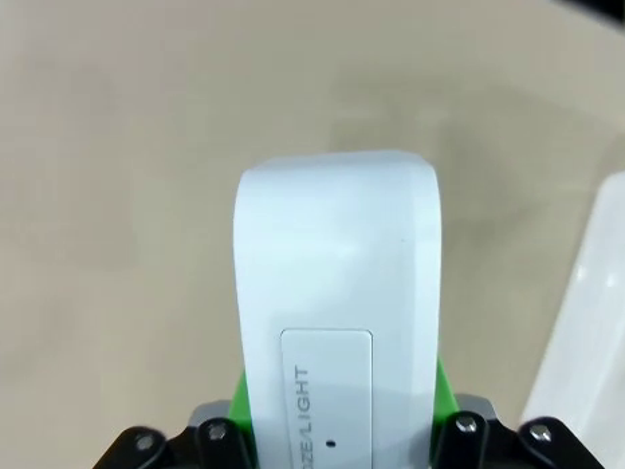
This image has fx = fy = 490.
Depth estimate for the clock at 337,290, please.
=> 0.10 metres
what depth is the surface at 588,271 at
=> 0.31 metres
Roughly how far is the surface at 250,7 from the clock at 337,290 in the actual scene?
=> 0.27 metres
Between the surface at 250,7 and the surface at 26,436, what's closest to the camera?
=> the surface at 250,7
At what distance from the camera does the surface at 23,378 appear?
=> 0.35 metres
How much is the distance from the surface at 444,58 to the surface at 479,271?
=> 0.15 metres
